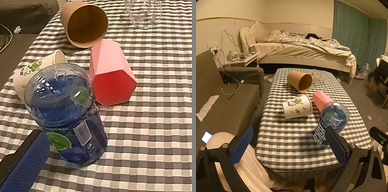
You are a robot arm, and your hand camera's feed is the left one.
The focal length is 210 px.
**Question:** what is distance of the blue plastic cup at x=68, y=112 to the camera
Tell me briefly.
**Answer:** Estimated at 19.5 cm.

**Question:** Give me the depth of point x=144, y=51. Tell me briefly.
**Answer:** Close to 37.6 cm.

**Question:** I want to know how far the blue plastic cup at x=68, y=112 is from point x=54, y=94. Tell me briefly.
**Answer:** That's roughly 2.1 cm.

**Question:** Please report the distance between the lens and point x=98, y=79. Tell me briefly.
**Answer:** The camera is 27.4 cm from point x=98, y=79.

